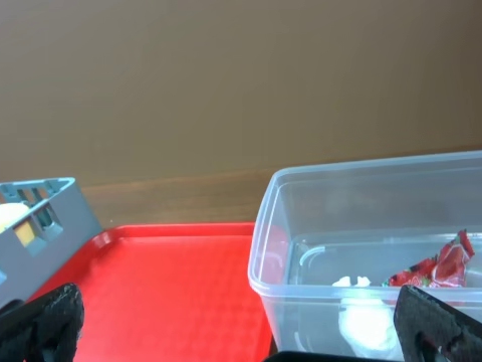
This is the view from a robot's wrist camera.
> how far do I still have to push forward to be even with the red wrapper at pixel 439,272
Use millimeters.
Approx. 158 millimeters
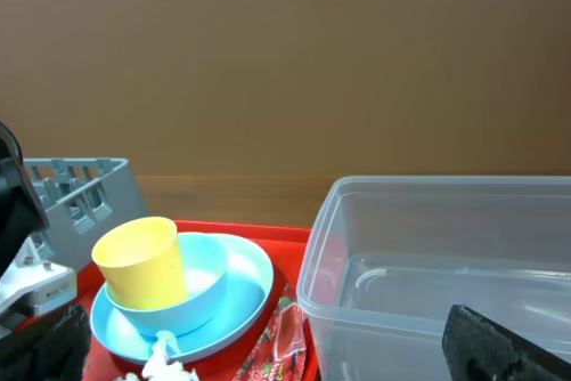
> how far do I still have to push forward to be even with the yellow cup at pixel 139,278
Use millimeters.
Approx. 171 millimeters
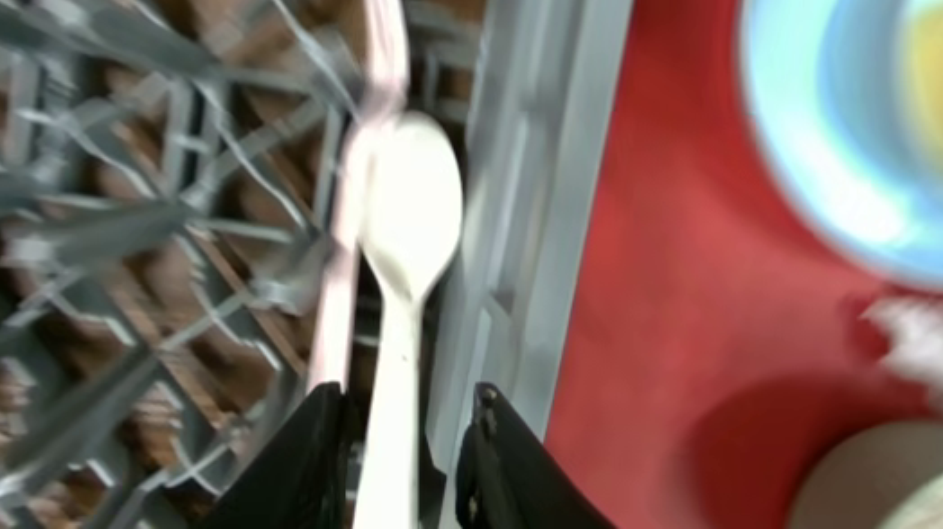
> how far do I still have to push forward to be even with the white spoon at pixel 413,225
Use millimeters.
Approx. 91 millimeters
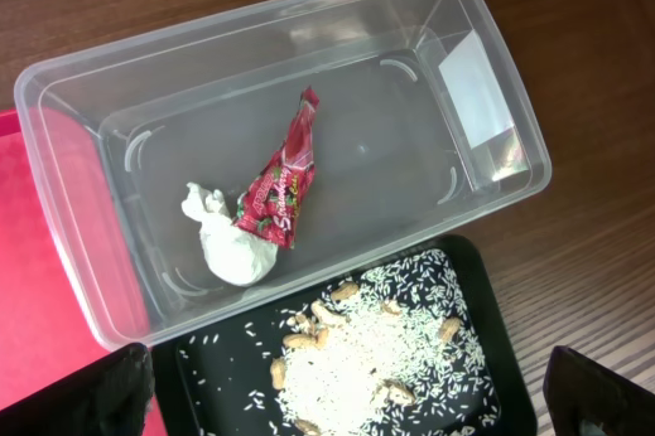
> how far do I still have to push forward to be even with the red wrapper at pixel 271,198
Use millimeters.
Approx. 228 millimeters
